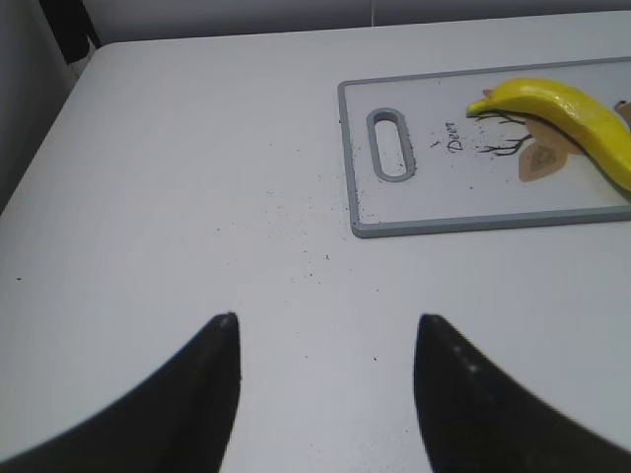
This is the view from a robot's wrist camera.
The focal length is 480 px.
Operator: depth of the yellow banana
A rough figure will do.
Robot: 44 centimeters
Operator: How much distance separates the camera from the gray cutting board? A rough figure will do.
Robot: 44 centimeters
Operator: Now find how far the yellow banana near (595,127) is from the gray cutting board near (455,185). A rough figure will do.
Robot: 13 centimeters
